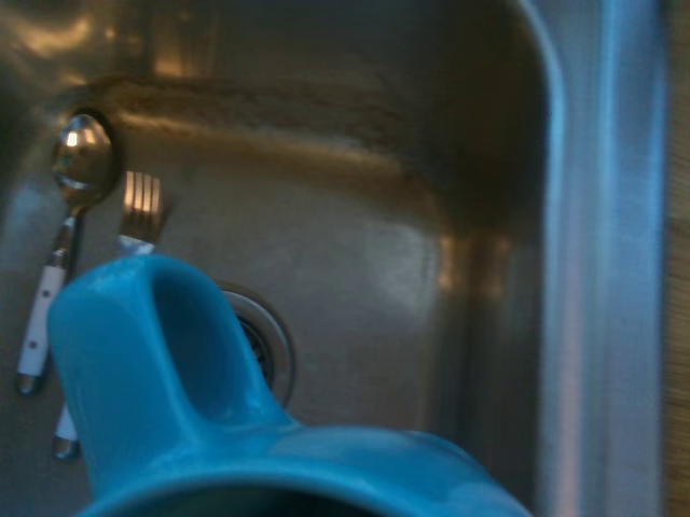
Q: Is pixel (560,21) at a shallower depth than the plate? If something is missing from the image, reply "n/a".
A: n/a
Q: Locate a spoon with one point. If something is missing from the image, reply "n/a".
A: (83,161)
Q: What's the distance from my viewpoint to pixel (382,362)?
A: 0.392 m
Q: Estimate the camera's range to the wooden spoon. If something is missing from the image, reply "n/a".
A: n/a
